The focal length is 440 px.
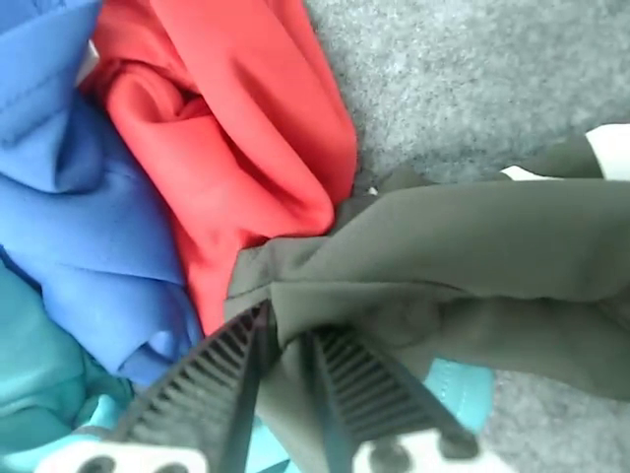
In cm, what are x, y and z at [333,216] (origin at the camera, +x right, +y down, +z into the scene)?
(0.6, -0.6, 12.5)

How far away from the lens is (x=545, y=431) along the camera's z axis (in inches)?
6.39

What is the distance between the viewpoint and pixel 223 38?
0.121 metres

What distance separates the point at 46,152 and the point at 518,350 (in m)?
0.146

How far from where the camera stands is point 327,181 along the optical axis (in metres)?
0.151

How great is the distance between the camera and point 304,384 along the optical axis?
12.1 centimetres

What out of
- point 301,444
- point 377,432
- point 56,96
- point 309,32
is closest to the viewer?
point 377,432

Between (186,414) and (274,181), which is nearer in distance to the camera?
(186,414)

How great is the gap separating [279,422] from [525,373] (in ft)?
0.314

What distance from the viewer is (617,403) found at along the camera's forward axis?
6.20 inches

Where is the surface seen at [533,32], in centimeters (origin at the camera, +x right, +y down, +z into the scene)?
(7.8, -7.3, 15.9)

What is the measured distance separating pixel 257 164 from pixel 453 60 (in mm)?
91

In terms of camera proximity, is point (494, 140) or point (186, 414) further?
point (494, 140)

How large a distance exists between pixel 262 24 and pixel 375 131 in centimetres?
5.9

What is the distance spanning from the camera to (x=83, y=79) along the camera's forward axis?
0.374 feet

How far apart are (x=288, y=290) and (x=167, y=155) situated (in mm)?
47

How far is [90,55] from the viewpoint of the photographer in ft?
0.365

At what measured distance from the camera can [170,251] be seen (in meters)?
0.126

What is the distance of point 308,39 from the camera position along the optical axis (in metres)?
0.160

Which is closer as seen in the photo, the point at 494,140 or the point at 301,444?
the point at 301,444

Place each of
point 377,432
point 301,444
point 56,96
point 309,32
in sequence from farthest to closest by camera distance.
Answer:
1. point 309,32
2. point 301,444
3. point 56,96
4. point 377,432

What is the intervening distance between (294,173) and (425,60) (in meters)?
0.080

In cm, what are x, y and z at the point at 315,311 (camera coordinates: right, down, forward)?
(0.1, 2.0, 12.1)
